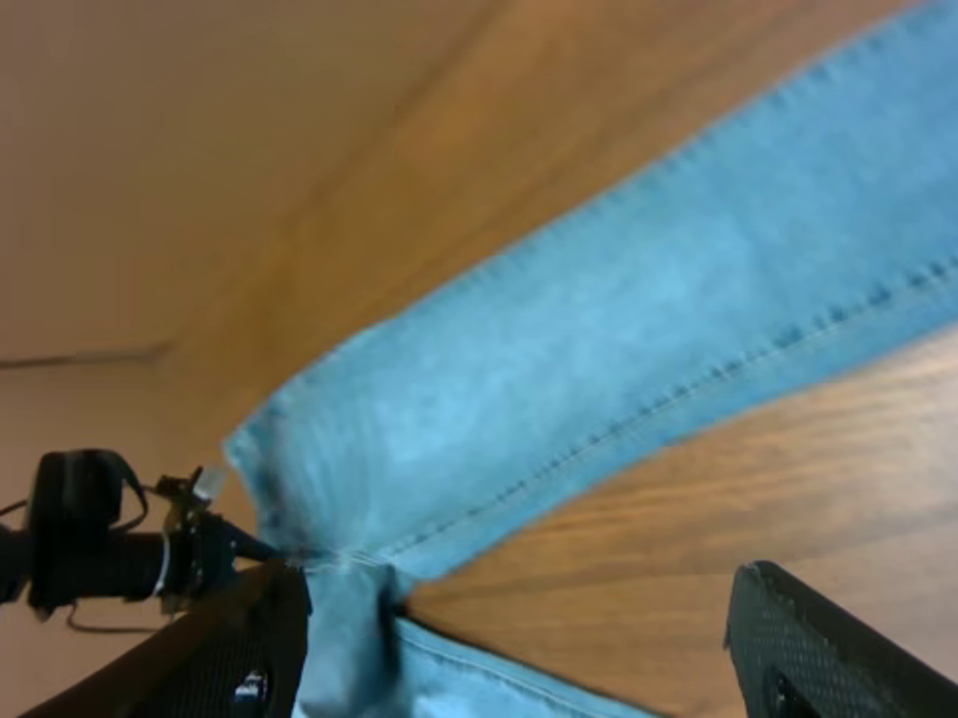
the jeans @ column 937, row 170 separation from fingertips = 33.0 centimeters
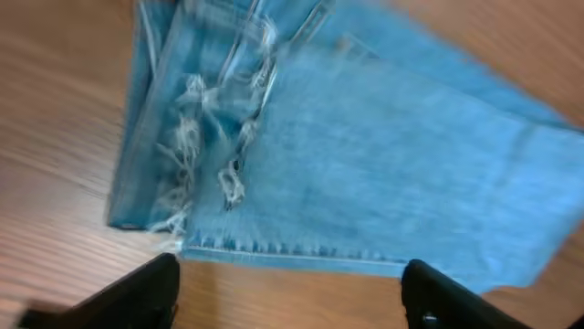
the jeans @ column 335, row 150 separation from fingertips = 15.1 centimeters
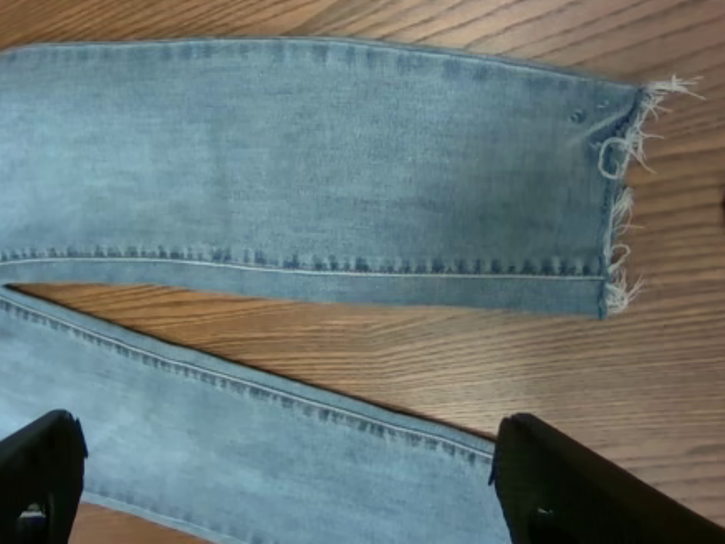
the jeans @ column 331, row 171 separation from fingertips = 24.5 centimeters
